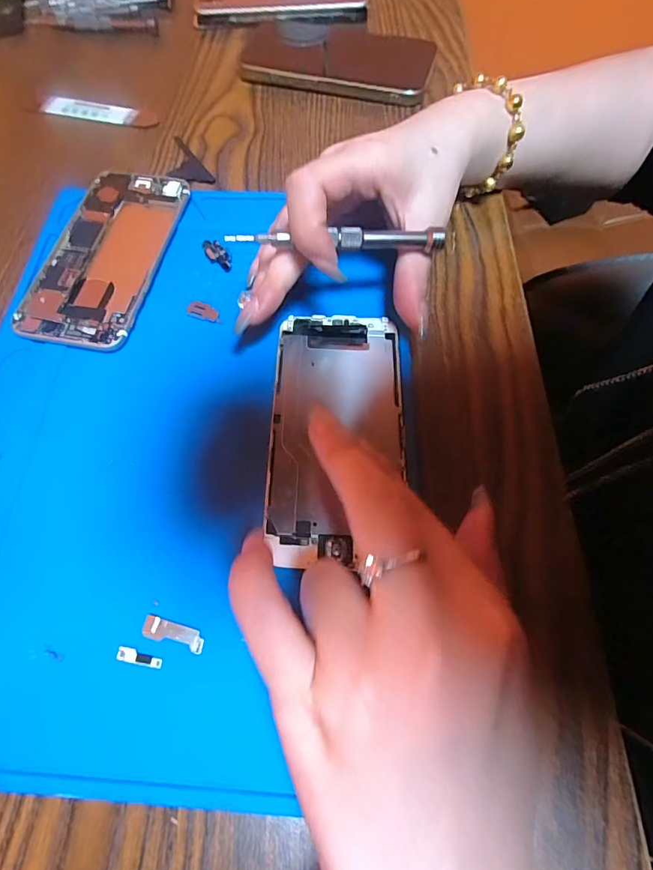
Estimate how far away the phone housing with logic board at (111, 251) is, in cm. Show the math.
Opposite edges: (137, 174), (62, 344)
Physical size across the line of sight ≈ 11.3 cm
Size in the image = √((137 − 62)² + (344 − 174)²) = 186 px
Focal length ≈ 420 px
Depth = focal length × physical size ÷ size in the image = 420 × 11.3 ÷ 186 = 25.5 cm
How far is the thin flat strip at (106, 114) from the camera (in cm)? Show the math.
Opposite edges: (44, 103), (158, 123)
Physical size across the line of sight ≈ 9.0 cm
Size in the image = √((158 − 44)² + (123 − 103)²) = 116 px
Depth = focal length × physical size ÷ size in the image = 420 × 9.0 ÷ 116 = 32.6 cm
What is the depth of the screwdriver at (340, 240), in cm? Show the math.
Opposite edges: (223, 239), (445, 239)
Physical size across the line of sight ≈ 10.5 cm
Size in the image = 445 − 223 = 222 px
Depth = focal length × physical size ÷ size in the image = 420 × 10.5 ÷ 222 = 19.9 cm
